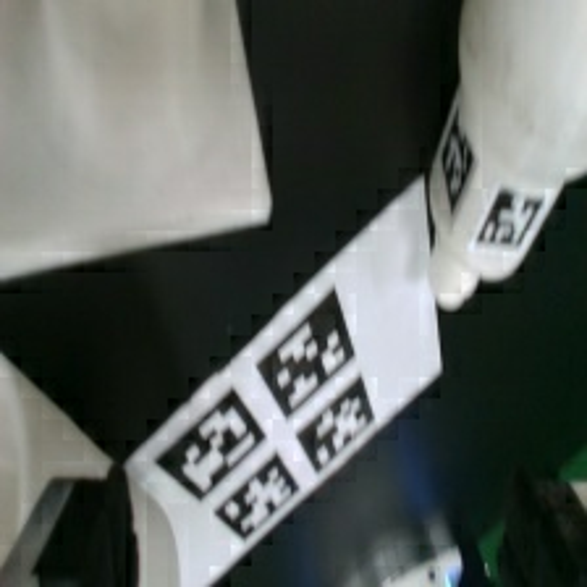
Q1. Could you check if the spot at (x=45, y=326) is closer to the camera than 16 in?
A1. yes

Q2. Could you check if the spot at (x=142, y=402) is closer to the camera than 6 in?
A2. no

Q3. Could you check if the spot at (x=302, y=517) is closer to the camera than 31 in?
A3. yes

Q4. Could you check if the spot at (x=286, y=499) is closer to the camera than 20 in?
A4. yes

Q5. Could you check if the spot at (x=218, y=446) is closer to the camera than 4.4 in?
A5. no

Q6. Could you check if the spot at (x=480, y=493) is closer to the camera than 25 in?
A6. yes

